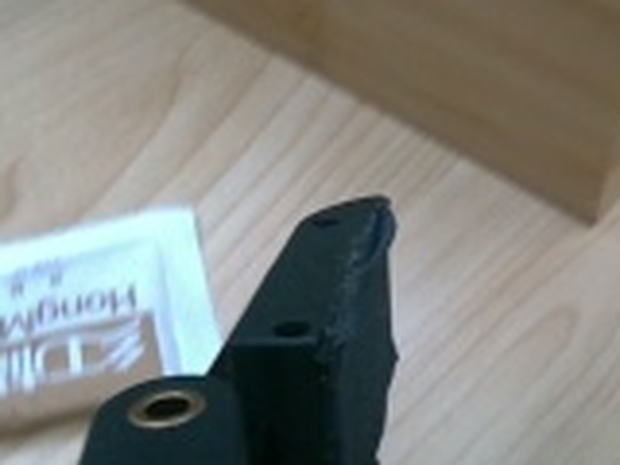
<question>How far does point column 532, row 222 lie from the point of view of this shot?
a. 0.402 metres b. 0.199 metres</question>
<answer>b</answer>
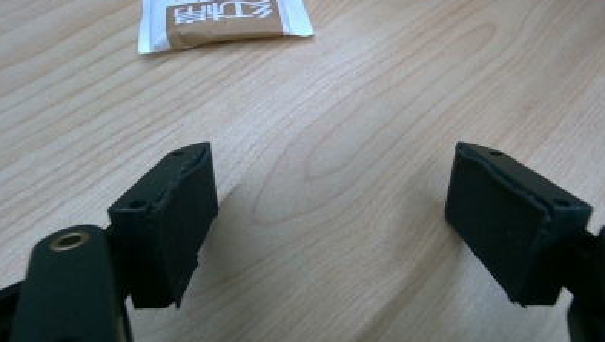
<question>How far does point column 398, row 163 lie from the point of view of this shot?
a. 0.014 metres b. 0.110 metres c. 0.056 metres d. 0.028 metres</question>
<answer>b</answer>
